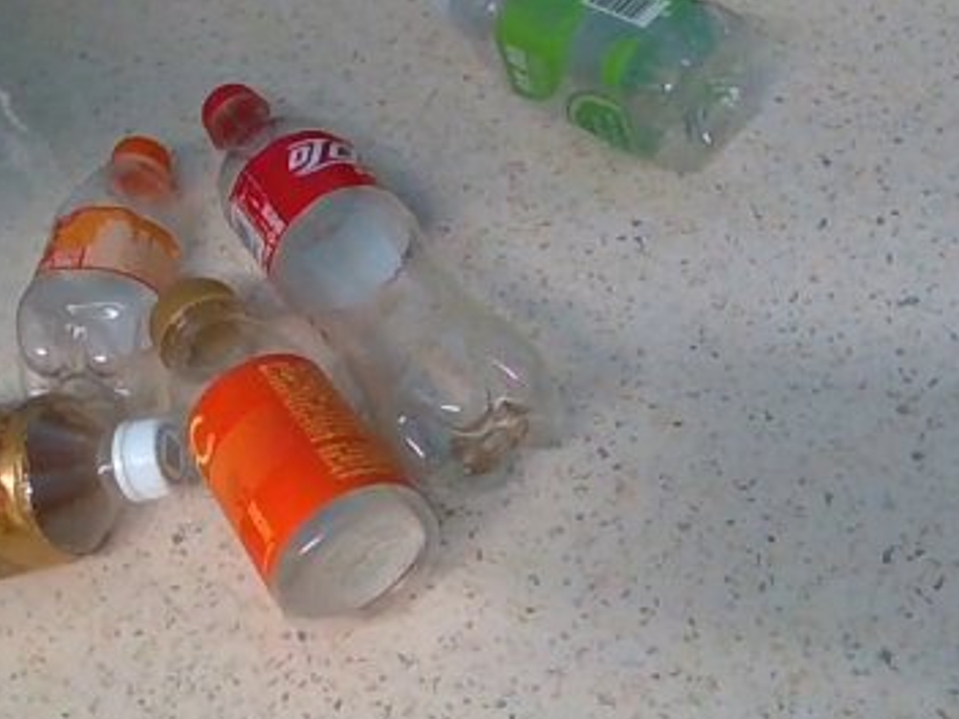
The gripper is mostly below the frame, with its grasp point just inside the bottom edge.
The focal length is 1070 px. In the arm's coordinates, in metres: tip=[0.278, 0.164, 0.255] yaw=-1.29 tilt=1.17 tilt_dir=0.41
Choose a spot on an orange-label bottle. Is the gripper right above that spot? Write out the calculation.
Orange-label bottle: at (276, 439)
Going straight down, the gripper lands: below the image
Offset right in the image ≈ -0.110 m
Offset up in the image ≈ 0.159 m
Image right, in the arm's axes = (cos(yaw), sin(yaw)) = (cos(-1.29), sin(-1.29)) = (0.277, -0.961)
Image up, in the arm's axes = (-sin(yaw), cos(yaw)) = (0.961, 0.277)
Move = offset right × image right + offset up × image up = -0.110 × (0.277, -0.961) + 0.159 × (0.961, 0.277) = (0.122, 0.150) m
Target = tip + move = (0.278, 0.164) + (0.122, 0.150) = (0.400, 0.314) m
Distance to move = √(0.122² + 0.150²) = 0.193 m
Lined up (within 0.02 m)? 0.193 ≥ 0.02, so no
